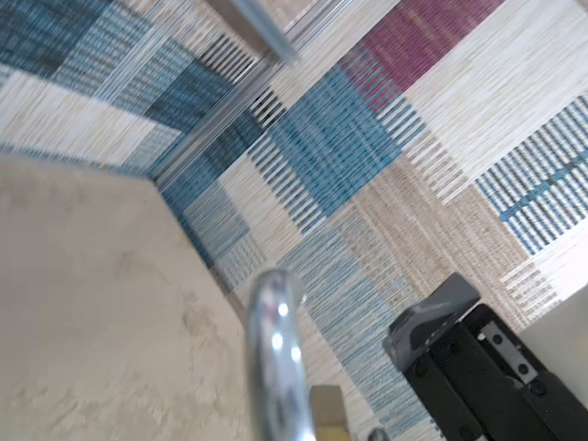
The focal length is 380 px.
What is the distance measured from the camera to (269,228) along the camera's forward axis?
2.659 ft

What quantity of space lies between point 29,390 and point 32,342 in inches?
2.00

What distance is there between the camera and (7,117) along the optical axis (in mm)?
571

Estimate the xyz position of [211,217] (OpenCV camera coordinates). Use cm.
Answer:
(-17.4, -0.4, 85.9)

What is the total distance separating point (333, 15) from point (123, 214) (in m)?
0.512

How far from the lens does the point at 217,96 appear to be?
805 mm

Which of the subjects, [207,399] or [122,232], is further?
[122,232]

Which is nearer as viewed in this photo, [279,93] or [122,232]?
[122,232]

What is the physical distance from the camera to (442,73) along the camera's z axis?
0.678 meters

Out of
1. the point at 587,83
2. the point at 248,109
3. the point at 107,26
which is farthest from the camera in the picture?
the point at 248,109

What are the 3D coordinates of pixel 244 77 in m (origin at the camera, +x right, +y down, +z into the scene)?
(-0.095, -0.270, 0.802)

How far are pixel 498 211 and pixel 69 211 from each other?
0.684m

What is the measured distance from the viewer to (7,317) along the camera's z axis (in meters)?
0.431

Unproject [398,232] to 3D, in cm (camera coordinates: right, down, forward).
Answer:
(20.0, 2.1, 71.1)

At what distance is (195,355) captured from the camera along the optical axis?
23.87 inches

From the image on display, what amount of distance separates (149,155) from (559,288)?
2.663 ft

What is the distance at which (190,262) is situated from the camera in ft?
2.465

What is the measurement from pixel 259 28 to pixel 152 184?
37.7 cm

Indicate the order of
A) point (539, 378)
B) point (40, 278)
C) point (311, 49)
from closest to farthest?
1. point (539, 378)
2. point (40, 278)
3. point (311, 49)

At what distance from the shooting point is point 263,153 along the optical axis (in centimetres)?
81.5

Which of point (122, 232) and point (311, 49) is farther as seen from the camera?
point (311, 49)

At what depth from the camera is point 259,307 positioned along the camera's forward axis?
0.057m

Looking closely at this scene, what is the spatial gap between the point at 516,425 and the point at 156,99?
0.697m
